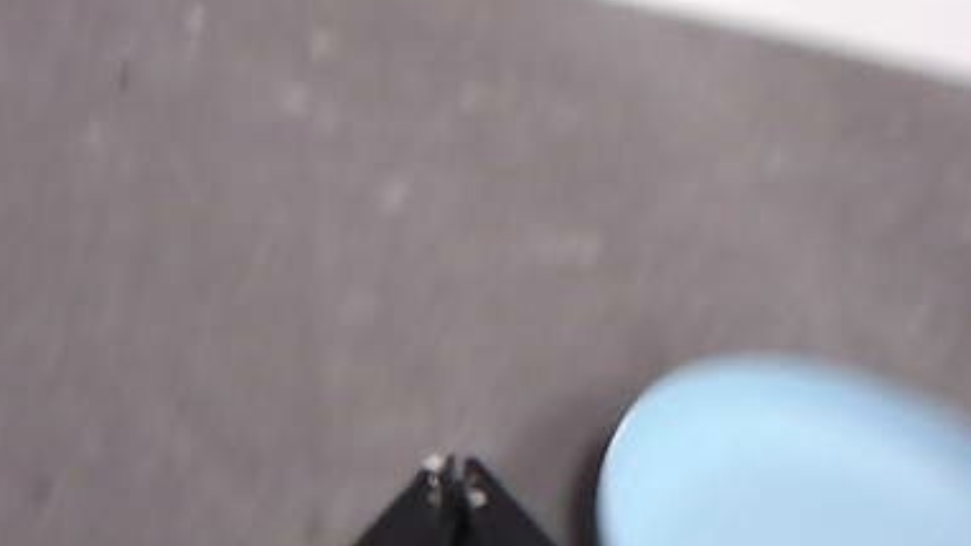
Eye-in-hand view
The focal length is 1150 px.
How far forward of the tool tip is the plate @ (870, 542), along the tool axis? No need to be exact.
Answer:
Roughly 0.21 m ahead of the tips.
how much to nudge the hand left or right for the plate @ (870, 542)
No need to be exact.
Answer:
My estimate is 0.14 m right.
